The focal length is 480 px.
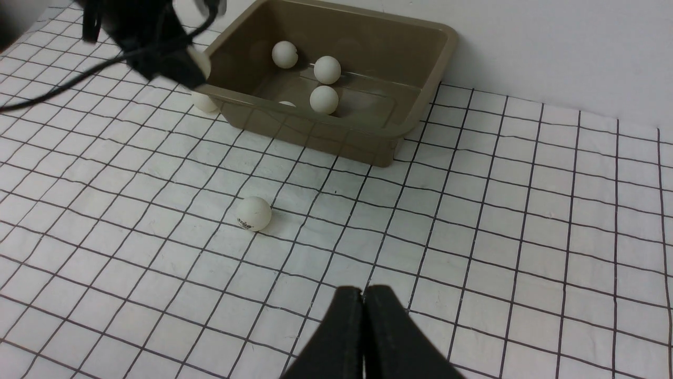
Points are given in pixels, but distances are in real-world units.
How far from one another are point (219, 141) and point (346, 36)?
23.8cm

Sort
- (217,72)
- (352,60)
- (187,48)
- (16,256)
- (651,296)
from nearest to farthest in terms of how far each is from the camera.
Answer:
(187,48) → (651,296) → (16,256) → (217,72) → (352,60)

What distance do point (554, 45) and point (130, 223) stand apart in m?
0.56

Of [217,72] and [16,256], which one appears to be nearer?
[16,256]

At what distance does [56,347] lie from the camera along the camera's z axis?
1.558 ft

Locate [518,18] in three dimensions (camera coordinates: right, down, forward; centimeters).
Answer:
(21.2, -22.2, 59.1)

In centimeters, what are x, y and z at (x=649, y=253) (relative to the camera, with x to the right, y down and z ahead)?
(31.9, 5.9, 50.6)

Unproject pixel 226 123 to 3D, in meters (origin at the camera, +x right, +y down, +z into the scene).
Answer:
(-0.170, -0.104, 0.674)

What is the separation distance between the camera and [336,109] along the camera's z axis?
2.235 feet

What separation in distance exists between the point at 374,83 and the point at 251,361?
437 millimetres

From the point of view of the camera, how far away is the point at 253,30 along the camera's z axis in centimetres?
69.9

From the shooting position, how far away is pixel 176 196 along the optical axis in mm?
593

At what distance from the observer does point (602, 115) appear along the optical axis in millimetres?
641

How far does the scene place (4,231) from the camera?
571mm

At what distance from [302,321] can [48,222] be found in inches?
13.48

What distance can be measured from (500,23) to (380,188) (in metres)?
0.26

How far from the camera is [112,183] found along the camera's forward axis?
0.61 meters

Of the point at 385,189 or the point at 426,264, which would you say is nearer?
the point at 426,264

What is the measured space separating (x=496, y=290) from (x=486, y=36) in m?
0.34

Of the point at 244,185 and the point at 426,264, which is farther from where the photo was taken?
the point at 244,185

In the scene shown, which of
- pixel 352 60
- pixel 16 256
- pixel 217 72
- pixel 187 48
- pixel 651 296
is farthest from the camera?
pixel 352 60

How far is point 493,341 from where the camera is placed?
0.46 meters

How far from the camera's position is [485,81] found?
26.65 inches
